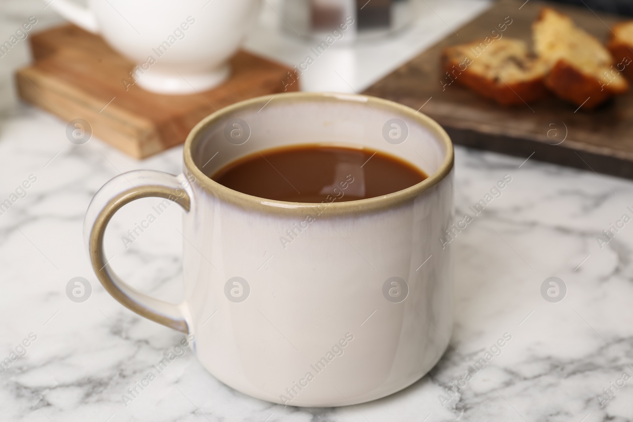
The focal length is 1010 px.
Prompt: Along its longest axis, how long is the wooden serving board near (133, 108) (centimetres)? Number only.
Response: 15.0

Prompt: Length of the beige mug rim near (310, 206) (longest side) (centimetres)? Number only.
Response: 8.9

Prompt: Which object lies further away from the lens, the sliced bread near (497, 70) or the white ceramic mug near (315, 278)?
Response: sliced bread

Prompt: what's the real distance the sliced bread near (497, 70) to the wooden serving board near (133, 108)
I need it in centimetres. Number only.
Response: 19.0

